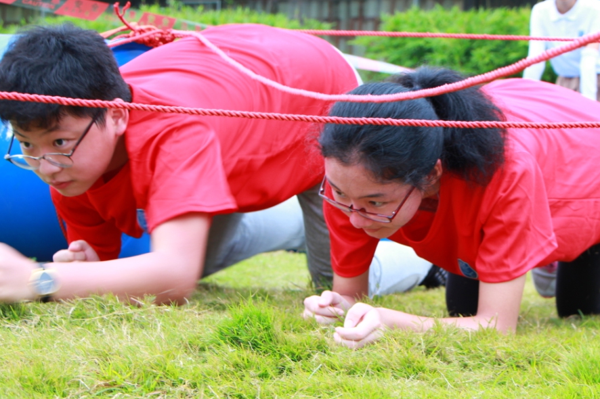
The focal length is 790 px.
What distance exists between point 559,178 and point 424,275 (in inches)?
57.0

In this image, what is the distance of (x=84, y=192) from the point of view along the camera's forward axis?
2.54 m

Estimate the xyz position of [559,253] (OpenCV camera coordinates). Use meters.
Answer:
(0.84, 0.18, 2.54)

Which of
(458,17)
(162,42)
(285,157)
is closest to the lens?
(285,157)

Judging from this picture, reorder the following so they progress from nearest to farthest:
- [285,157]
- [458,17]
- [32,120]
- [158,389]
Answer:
[158,389], [32,120], [285,157], [458,17]

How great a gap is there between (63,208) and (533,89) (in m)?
1.72

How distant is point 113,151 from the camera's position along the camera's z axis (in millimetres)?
2396

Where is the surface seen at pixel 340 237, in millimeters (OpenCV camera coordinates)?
(123, 115, 2409)

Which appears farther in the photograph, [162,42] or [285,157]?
[162,42]

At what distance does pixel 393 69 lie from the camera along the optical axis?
227 inches

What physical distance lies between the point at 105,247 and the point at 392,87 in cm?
134

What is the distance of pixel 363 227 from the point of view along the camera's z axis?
6.94 feet

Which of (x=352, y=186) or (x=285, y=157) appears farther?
(x=285, y=157)

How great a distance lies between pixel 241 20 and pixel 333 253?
19.1ft

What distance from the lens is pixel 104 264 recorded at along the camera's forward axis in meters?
2.24

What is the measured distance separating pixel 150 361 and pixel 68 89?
2.74 ft

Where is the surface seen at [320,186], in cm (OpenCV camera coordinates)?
(8, -5, 309)

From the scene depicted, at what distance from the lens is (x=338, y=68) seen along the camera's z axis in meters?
2.97

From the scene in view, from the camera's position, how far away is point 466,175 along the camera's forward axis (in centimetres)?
210

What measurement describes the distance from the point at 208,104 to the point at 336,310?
2.57 ft

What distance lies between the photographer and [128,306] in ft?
7.48

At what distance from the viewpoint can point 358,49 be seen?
9225 millimetres

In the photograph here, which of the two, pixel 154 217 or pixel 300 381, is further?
pixel 154 217
